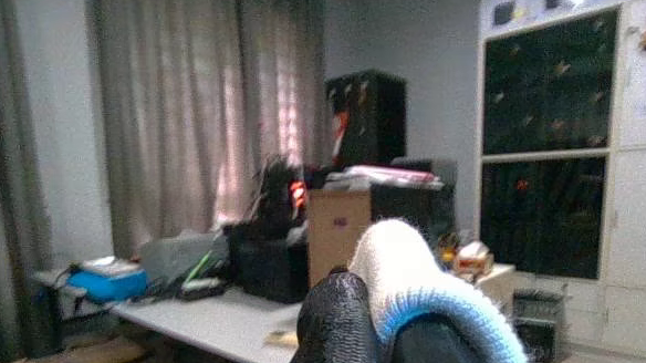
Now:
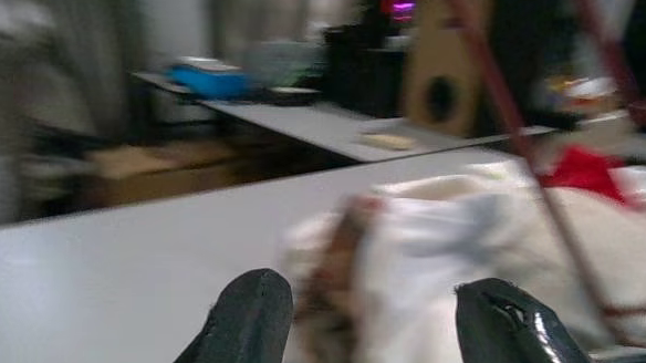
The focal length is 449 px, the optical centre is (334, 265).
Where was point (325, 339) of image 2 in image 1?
out of view
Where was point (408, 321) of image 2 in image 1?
out of view
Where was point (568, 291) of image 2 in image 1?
out of view
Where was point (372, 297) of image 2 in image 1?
out of view
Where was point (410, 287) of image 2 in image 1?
out of view
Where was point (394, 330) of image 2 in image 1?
out of view
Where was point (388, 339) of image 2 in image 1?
out of view
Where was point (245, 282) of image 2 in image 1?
on the gripper
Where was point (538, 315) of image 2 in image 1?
on the gripper
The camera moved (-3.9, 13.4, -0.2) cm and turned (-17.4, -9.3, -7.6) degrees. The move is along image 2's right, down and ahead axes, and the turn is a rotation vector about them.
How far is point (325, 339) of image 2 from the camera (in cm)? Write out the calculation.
Match in image 1: out of view, so can't triangulate
Estimated depth ≈ 32.1 cm
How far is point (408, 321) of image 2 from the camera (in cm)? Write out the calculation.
Match in image 1: out of view, so can't triangulate
Estimated depth ≈ 26.9 cm
